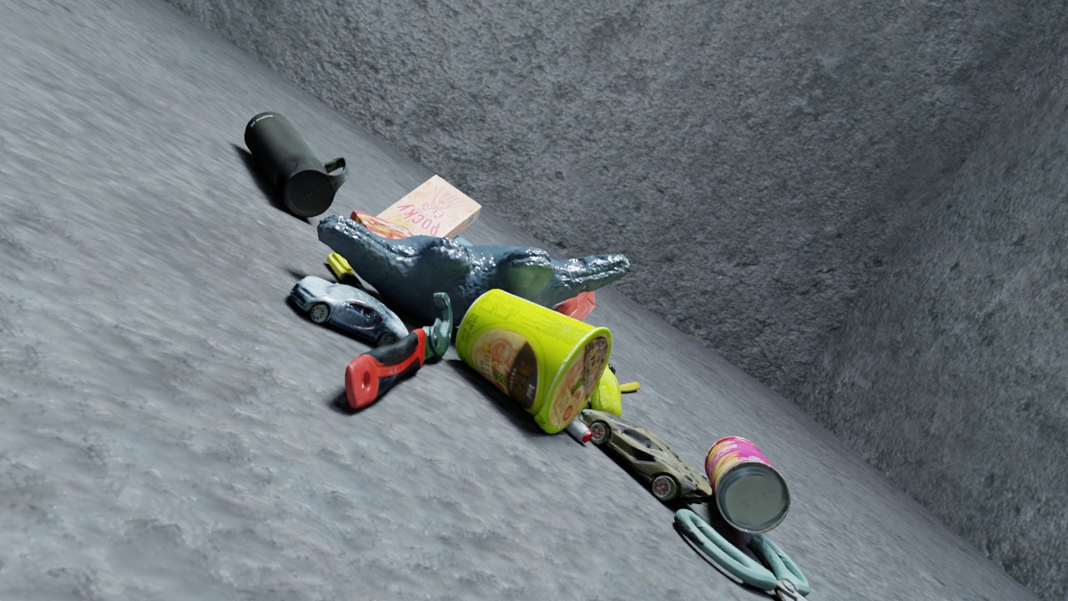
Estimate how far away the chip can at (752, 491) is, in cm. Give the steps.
Edge pixels: (710, 447), (777, 526)
Real span across the view ≈ 11.2 cm
Span in the image = √((777 − 710)² + (526 − 447)²) = 104 px
Focal length ≈ 770 px
Distance = focal length × real span / span in the image = 770 × 11.2 / 104 = 82.9 cm
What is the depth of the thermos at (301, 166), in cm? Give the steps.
Edge pixels: (244, 134), (334, 198)
Real span across the view ≈ 14.0 cm
Span in the image = √((334 − 244)² + (198 − 134)²) = 110 px
Distance = focal length × real span / span in the image = 770 × 14.0 / 110 = 98.0 cm
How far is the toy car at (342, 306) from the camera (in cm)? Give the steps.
Edge pixels: (291, 288), (408, 333)
Real span across the view ≈ 10.4 cm
Span in the image = √((408 − 291)² + (333 − 288)²) = 125 px
Distance = focal length × real span / span in the image = 770 × 10.4 / 125 = 64.1 cm
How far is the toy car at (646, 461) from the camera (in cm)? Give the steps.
Edge pixels: (589, 409), (694, 498)
Real span across the view ≈ 14.1 cm
Span in the image = √((694 − 589)² + (498 − 409)²) = 138 px
Distance = focal length × real span / span in the image = 770 × 14.1 / 138 = 78.7 cm
